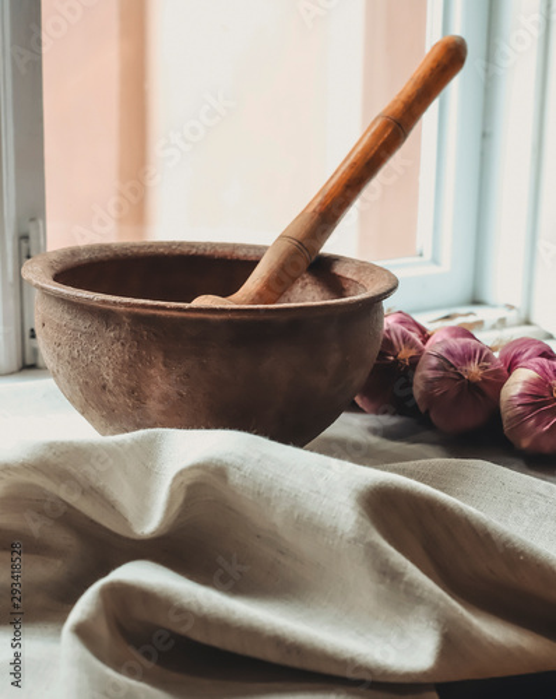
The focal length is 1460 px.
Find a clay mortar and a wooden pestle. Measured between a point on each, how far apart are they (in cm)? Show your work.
Clay mortar: pixel (204, 348), depth ≈ 73.5 cm
Wooden pestle: pixel (347, 179), depth ≈ 84.1 cm
Offset across the image ≈ 12.4 cm
Depth offset = 84.1 − 73.5 = 10.6 cm
Distance = √(offset across the image² + depth offset²) = √(12.4² + 10.6²) = 16.3 cm
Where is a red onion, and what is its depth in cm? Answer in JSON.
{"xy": [458, 385], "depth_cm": 87.4}
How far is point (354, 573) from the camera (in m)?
0.647
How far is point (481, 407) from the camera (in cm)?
87.4
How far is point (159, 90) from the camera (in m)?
1.158
